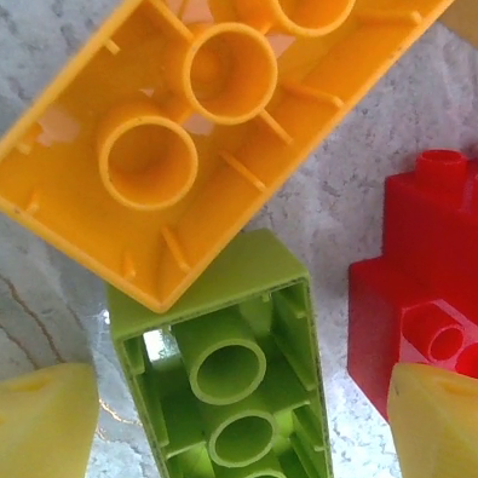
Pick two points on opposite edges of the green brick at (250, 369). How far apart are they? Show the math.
Actual span ≈ 3.2 cm
Endpoints: (130, 384), (318, 362)
Span in the image = √((318 − 130)² + (384 − 362)²) = 189 px
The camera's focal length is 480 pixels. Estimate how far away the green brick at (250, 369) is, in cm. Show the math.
Depth = focal length × actual span / span in the image = 480 × 3.2 / 189 = 8.1 cm
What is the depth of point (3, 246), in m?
0.082
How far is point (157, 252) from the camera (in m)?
0.076
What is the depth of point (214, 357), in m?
0.085
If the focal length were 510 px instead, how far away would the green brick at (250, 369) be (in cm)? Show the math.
Depth = focal length × actual span / span in the image = 510 × 3.2 / 189 = 8.6 cm
